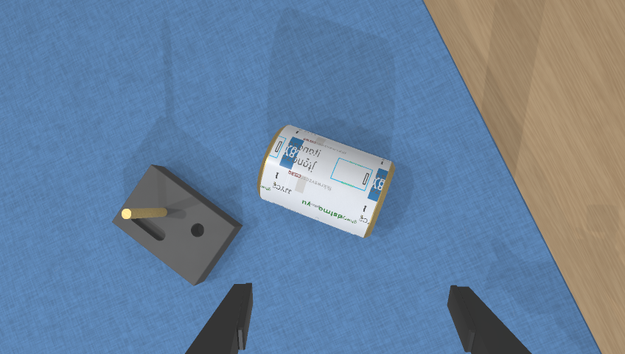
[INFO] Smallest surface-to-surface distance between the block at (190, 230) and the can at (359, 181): 4.0cm
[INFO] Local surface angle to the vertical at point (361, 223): 49°
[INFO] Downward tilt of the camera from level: 82°
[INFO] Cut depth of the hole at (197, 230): 1.9cm
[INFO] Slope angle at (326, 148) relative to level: 46°
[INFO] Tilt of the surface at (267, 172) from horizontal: 19°
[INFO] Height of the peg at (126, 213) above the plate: 6.8cm
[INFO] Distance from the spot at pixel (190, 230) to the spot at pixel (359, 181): 17.8cm
